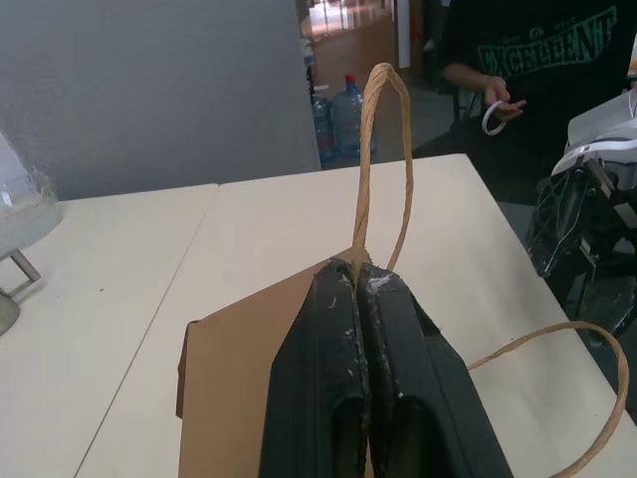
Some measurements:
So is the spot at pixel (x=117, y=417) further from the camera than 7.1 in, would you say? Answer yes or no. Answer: yes
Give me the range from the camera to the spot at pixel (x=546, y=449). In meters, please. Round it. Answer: approx. 0.24 m
